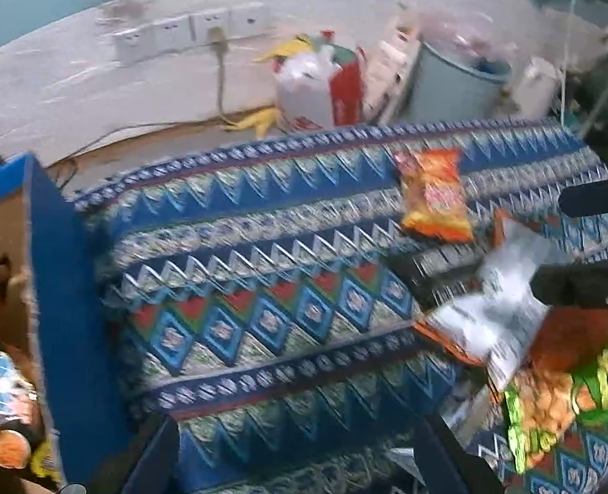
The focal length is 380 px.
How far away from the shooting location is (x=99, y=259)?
0.948ft

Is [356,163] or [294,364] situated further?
[356,163]

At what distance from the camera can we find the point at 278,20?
0.758 meters

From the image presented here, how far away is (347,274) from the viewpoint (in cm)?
30.8

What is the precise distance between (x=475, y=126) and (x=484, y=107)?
52.1 cm

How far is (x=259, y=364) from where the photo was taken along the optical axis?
0.826ft

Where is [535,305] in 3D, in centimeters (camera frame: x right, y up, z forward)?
(16.5, -3.5, 23.0)

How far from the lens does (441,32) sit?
71.8cm

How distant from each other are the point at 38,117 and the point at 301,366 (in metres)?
0.883

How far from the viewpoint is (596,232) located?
0.361 meters

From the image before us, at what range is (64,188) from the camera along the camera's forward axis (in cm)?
83.2

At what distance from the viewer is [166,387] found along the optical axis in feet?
0.727

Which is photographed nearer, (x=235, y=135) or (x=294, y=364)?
(x=294, y=364)

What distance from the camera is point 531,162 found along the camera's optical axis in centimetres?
40.7

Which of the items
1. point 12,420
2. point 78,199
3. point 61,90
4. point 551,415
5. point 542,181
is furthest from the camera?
point 61,90

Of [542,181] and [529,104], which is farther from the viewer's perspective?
[529,104]

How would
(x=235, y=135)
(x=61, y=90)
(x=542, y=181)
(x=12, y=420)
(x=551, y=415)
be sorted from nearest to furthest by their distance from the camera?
(x=12, y=420)
(x=551, y=415)
(x=542, y=181)
(x=61, y=90)
(x=235, y=135)

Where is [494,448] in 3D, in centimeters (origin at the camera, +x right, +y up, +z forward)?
(14.5, -14.2, 22.4)

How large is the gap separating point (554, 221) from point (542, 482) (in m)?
0.291

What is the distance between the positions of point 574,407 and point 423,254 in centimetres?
17.3

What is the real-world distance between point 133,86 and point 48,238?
72.7 cm

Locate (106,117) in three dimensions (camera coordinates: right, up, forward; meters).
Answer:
(-0.477, 0.342, 0.807)

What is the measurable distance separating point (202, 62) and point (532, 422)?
0.895 meters
